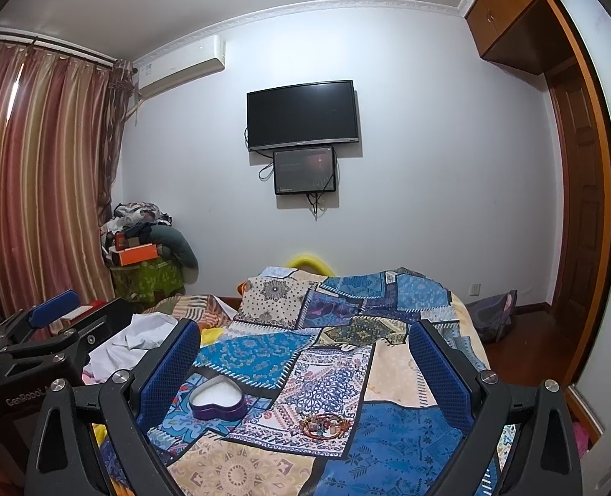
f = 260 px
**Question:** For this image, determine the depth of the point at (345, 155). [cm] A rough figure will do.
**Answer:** 158 centimetres.

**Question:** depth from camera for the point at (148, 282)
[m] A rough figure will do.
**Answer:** 1.50 metres.

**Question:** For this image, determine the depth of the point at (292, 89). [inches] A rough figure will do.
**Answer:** 58 inches.

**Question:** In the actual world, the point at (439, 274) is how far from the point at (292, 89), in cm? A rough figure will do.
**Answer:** 159 centimetres.

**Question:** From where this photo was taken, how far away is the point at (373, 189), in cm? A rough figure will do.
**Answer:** 158 centimetres.

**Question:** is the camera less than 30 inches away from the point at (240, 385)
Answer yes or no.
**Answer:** Yes.

